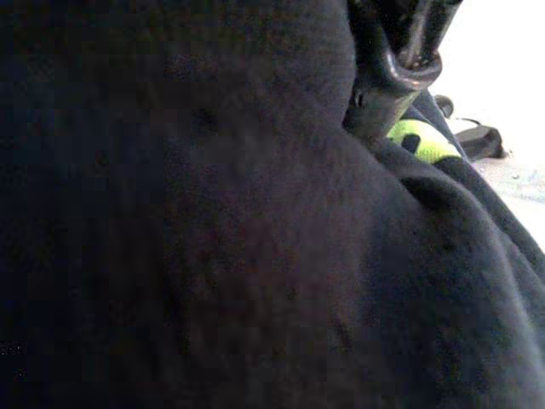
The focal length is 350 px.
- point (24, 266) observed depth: 51mm
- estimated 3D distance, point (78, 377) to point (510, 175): 986mm
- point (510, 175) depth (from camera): 826mm
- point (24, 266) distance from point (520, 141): 1054mm
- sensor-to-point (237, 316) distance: 56mm
